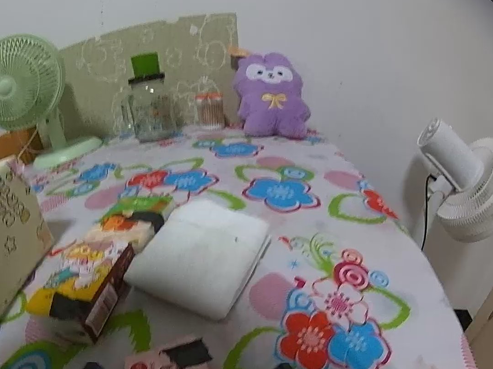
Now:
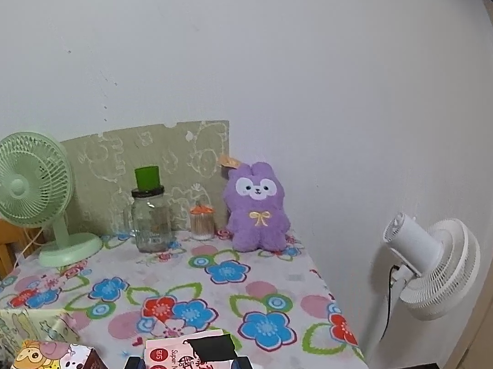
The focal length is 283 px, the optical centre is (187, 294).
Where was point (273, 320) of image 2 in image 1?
[290, 186]
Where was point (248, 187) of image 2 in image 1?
[260, 72]
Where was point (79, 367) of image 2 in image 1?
moved
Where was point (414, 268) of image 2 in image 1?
[453, 180]
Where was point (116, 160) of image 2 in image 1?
[115, 60]
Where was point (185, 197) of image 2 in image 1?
[192, 91]
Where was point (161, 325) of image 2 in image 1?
[146, 191]
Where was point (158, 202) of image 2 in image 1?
[158, 88]
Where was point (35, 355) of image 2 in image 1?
moved
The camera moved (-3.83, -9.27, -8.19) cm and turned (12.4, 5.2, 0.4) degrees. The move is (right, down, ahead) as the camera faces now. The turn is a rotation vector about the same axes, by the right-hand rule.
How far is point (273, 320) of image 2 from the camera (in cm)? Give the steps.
Same point in image 1: (290, 186)
Lens distortion: too large to triangulate
Estimated depth ≈ 39.0 cm
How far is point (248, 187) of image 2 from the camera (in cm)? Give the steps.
Same point in image 1: (260, 72)
Lens distortion: too large to triangulate
Estimated depth ≈ 57.5 cm
